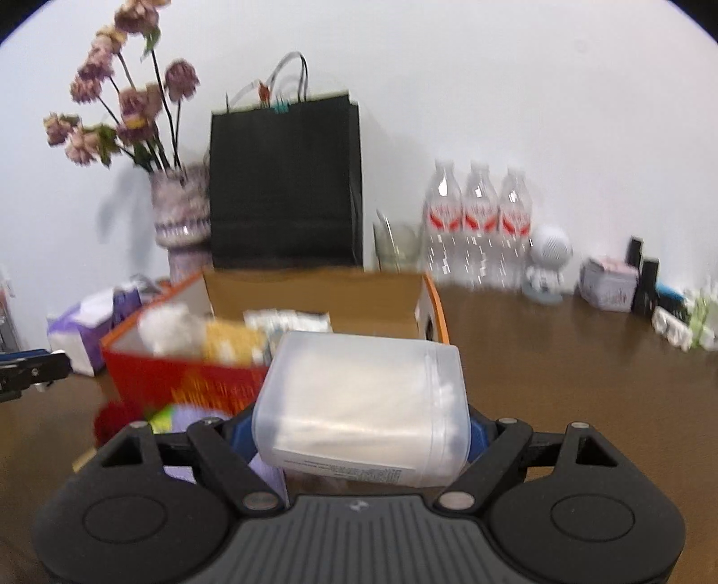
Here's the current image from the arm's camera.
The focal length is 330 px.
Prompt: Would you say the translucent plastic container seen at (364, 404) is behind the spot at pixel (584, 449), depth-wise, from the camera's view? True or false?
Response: True.

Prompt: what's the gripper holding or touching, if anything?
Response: It's holding a translucent plastic container with something white inside.

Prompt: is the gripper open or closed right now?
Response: It's partly open, with its jaws apart around an object.

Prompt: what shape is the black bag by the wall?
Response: It's an upright rectangle with loop handles on top.

